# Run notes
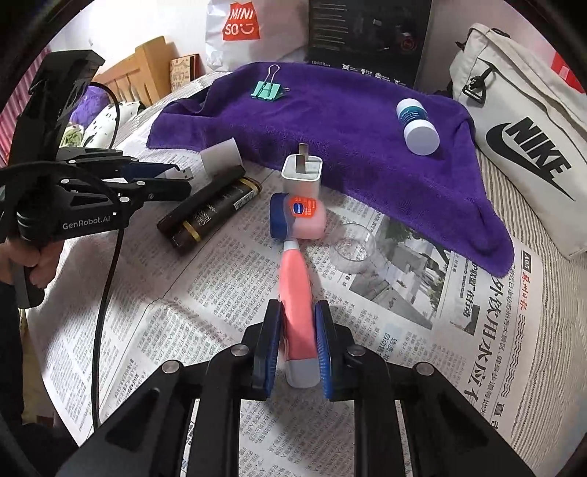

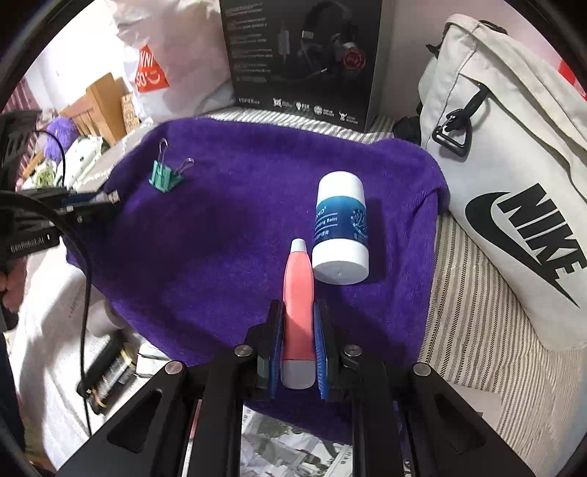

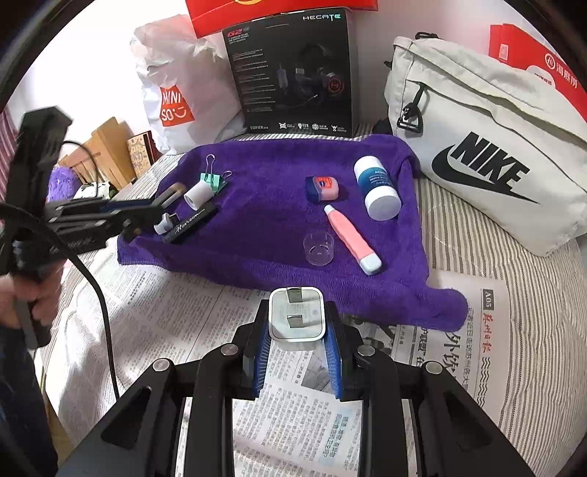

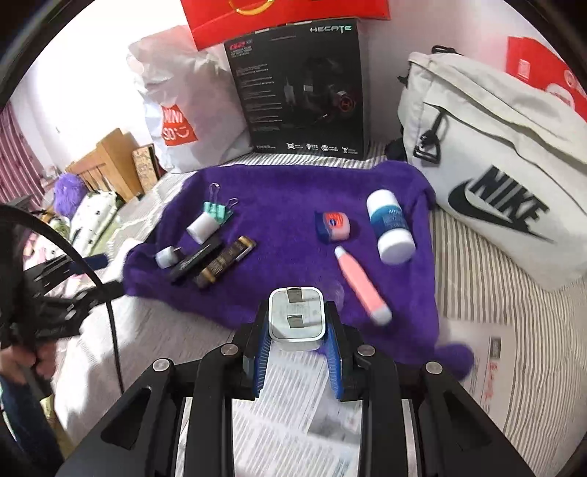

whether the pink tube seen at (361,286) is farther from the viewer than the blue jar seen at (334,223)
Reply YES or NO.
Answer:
NO.
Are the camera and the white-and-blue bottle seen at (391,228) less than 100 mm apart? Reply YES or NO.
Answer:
NO.
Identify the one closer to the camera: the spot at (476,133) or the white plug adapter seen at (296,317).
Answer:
The white plug adapter seen at (296,317).
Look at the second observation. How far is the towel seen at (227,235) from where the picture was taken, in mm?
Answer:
175 mm.
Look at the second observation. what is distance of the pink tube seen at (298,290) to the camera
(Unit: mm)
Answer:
123 mm.
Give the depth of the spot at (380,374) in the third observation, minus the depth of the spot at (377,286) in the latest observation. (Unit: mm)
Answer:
-137 mm.
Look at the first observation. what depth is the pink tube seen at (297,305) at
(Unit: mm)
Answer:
114 mm.
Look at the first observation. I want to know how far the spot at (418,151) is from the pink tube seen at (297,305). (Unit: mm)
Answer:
190 mm.
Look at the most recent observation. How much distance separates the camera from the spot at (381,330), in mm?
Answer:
171 mm.
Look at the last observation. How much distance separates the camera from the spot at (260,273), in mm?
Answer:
231 mm.
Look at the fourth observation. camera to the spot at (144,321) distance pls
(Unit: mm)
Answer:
218 mm.
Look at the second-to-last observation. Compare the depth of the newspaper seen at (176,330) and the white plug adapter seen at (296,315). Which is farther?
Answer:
The newspaper.
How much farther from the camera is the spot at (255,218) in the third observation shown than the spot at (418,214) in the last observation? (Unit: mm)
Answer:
39 mm.
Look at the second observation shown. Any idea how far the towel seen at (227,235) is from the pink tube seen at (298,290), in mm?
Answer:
84 mm.
